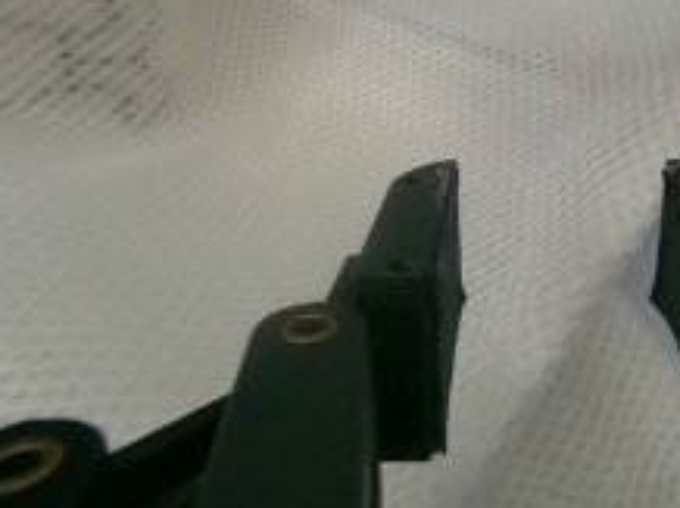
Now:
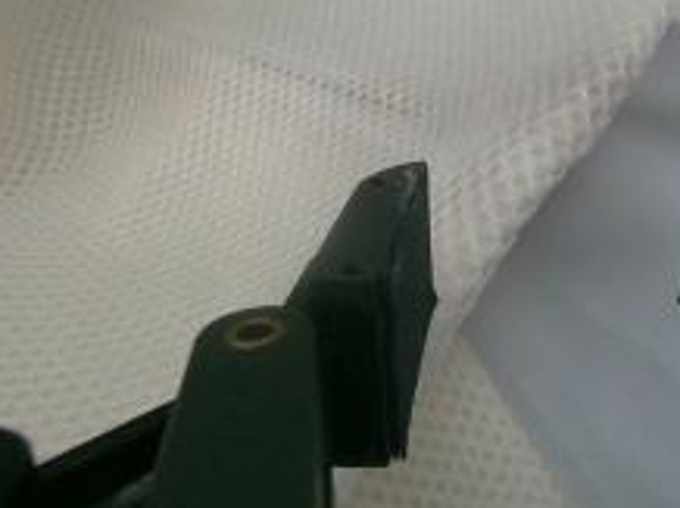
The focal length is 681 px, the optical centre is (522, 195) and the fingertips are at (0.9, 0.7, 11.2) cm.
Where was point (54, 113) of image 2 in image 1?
[224, 56]
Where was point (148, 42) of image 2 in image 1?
out of view
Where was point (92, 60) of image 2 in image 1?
[253, 12]
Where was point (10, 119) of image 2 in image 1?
[194, 59]
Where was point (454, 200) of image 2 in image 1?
[605, 162]
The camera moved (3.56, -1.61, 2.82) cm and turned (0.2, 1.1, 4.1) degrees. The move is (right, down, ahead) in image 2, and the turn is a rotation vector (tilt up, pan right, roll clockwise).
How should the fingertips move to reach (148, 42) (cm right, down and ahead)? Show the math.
In image 1: out of view, so can't triangulate
Depth by eye ≈ 22.7 cm
Right of the camera ≈ -12.6 cm
Down from the camera ≈ -5.2 cm
Offset = (right, down, depth) - fingertips = (-12.6, -5.2, 22.7) - (0.9, 0.7, 11.2) = (-13.5, -5.9, 11.5) cm
Is that point where the fingertips would close? no
